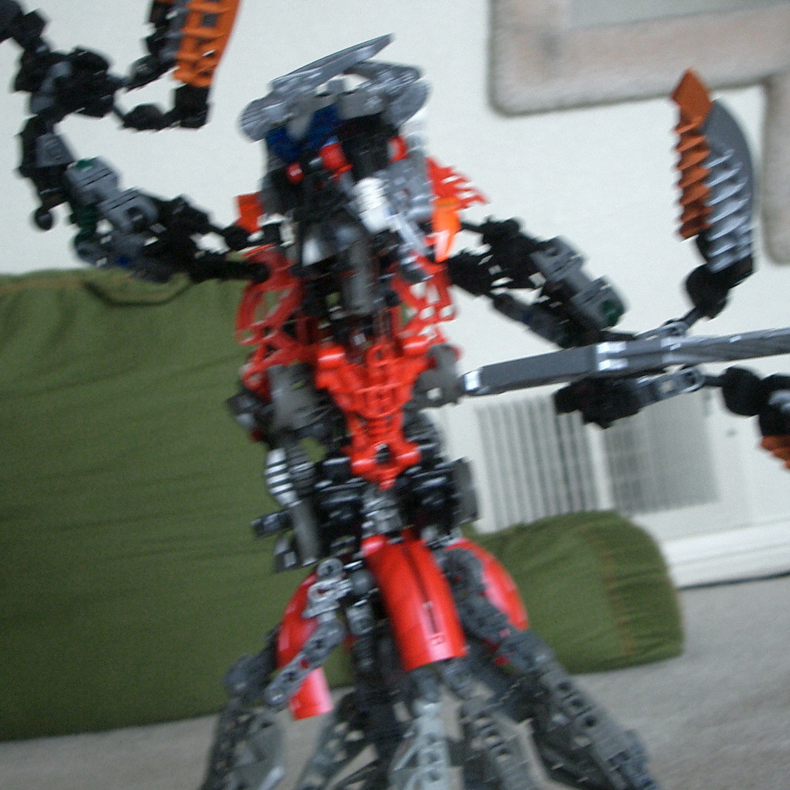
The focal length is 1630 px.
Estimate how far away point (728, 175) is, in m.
0.568
